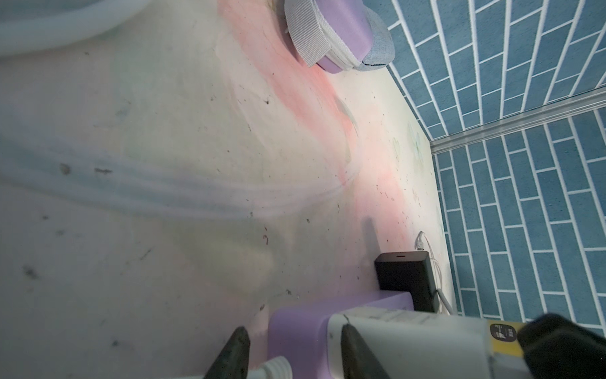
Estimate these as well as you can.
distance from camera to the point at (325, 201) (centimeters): 17.8
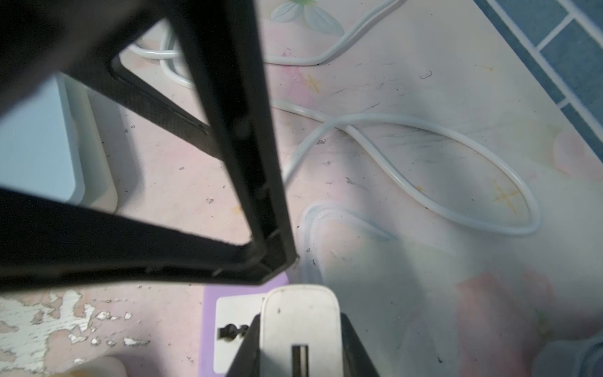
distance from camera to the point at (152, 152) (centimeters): 19.3
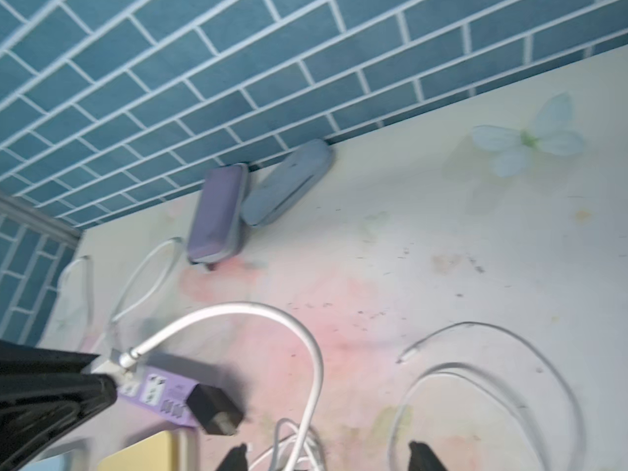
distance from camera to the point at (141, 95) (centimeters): 50.9
